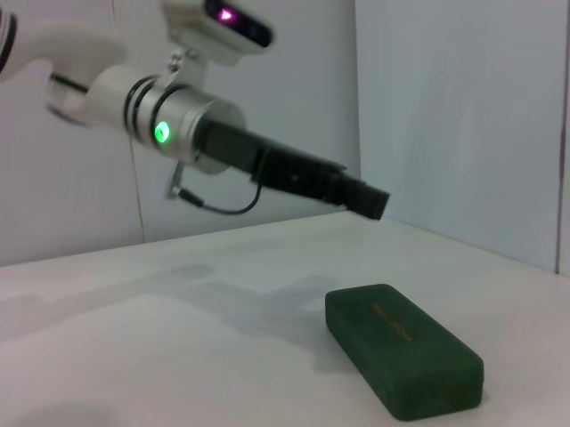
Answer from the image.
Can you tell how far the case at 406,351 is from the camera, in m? ~0.366m.
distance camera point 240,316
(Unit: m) ~0.501m.
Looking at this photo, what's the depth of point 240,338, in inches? ~18.0in.
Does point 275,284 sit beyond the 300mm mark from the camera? Yep.
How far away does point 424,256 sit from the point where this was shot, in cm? ~65.0cm.
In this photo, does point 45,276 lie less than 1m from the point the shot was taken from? Yep.
